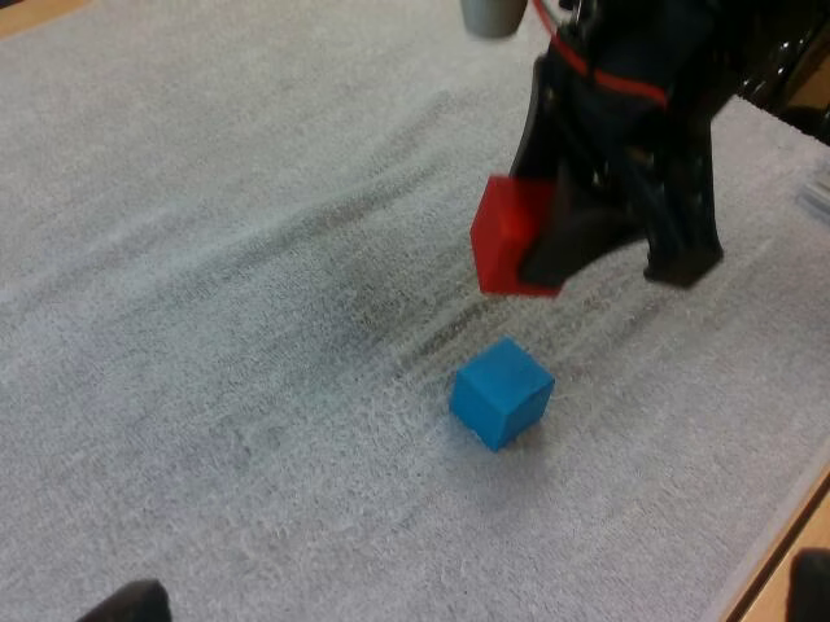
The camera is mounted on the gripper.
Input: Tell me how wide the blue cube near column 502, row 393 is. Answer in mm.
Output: 58 mm
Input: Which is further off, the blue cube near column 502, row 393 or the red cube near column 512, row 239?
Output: the blue cube
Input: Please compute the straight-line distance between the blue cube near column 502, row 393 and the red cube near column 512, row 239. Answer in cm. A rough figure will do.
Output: 12 cm
